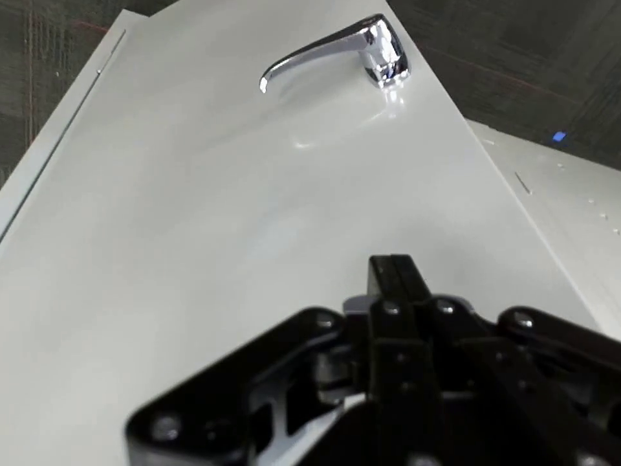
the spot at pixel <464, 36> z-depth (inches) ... 45.6
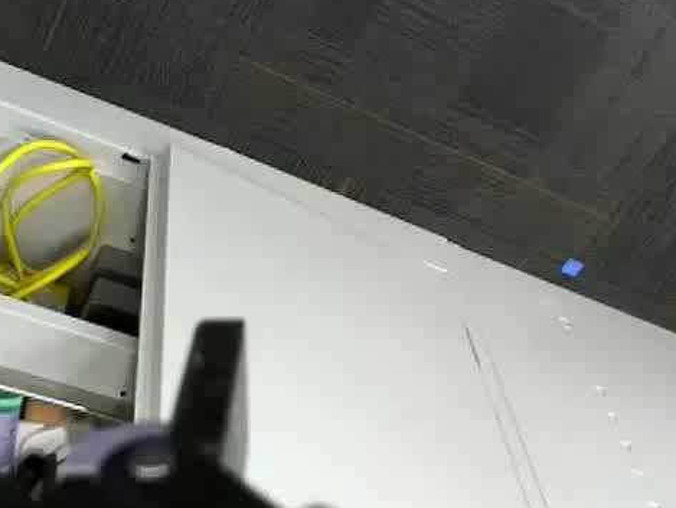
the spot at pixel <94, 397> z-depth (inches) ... 44.2
